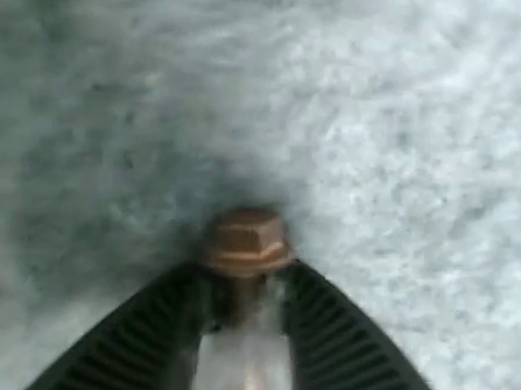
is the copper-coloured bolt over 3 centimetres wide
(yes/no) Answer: no
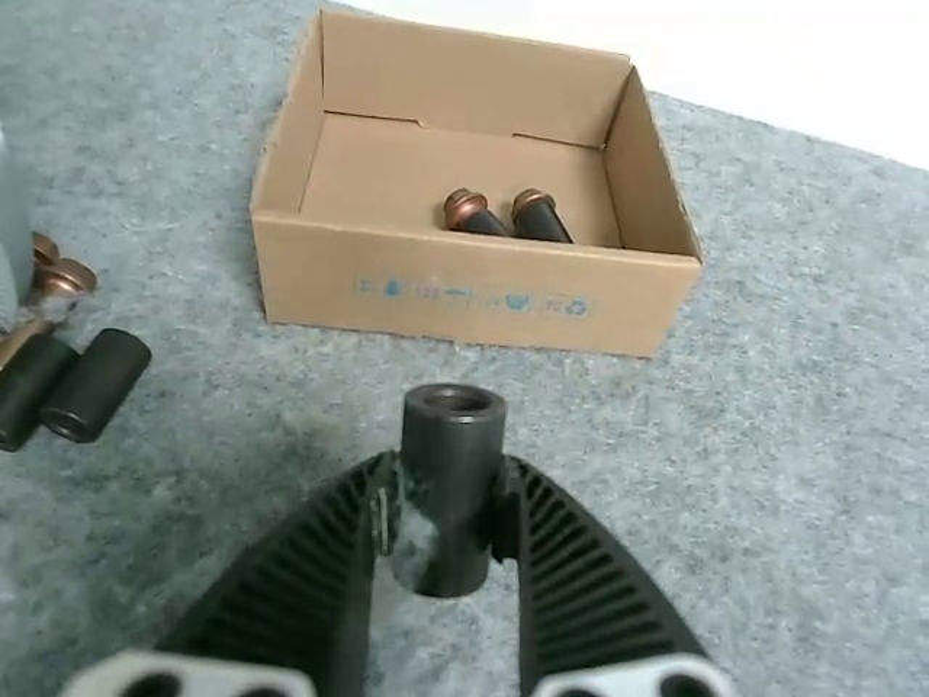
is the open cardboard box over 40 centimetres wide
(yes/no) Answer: no
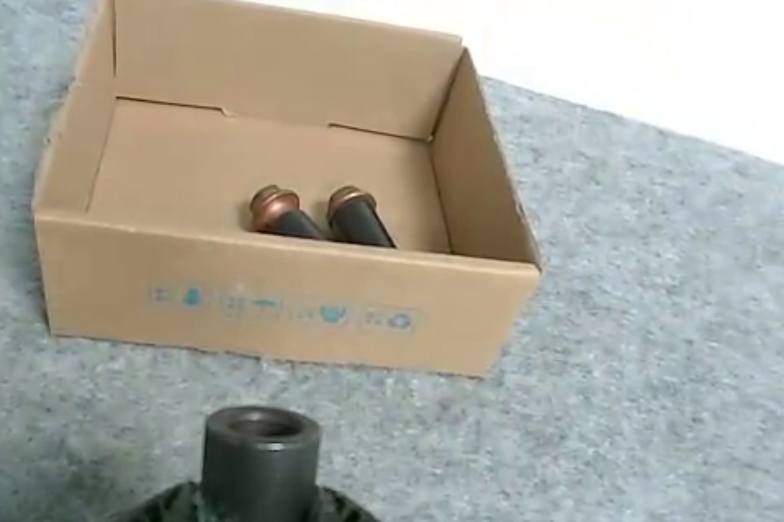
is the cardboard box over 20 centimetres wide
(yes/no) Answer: no
